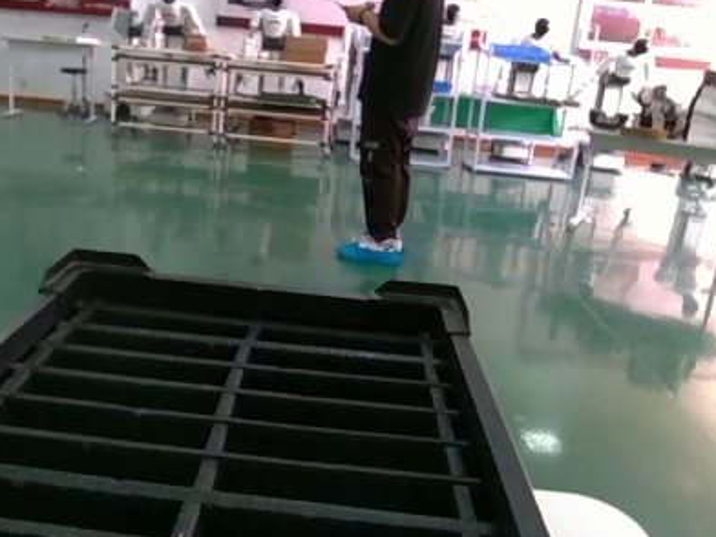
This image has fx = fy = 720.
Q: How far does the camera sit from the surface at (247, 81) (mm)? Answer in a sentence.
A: The camera sees the surface at (247, 81) at a depth of 6062 mm.
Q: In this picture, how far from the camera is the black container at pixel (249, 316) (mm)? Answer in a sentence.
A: The distance from the camera to the black container at pixel (249, 316) is 605 mm.
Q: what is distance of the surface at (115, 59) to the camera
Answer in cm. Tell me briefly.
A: The depth of the surface at (115, 59) is 587.2 cm.
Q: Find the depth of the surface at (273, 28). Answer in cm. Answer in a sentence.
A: The range from the camera to the surface at (273, 28) is 594.9 cm.
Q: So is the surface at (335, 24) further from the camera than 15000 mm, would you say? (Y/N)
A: N
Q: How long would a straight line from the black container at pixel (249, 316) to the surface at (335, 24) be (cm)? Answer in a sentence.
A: The estimated distance from the surface at (335, 24) to the black container at pixel (249, 316) is 621.2 cm.
